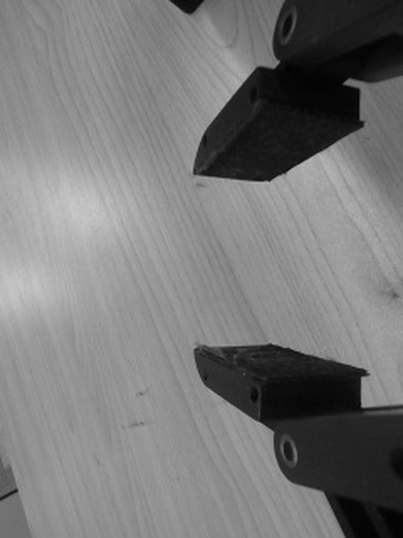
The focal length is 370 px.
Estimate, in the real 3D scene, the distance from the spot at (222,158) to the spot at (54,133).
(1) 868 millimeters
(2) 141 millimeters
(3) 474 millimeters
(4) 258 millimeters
(4) 258 millimeters
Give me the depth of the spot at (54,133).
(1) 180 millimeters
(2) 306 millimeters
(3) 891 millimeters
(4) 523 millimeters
(2) 306 millimeters
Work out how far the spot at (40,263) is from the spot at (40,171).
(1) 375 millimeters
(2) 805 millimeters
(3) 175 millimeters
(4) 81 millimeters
(4) 81 millimeters
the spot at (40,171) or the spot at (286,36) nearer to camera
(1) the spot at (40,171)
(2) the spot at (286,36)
(2) the spot at (286,36)
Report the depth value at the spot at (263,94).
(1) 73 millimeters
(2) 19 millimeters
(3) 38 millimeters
(1) 73 millimeters
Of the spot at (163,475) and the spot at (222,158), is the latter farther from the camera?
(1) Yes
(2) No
(2) No
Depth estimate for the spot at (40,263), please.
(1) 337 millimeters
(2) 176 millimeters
(1) 337 millimeters
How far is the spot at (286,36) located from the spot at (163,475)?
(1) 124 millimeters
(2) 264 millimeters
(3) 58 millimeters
(2) 264 millimeters
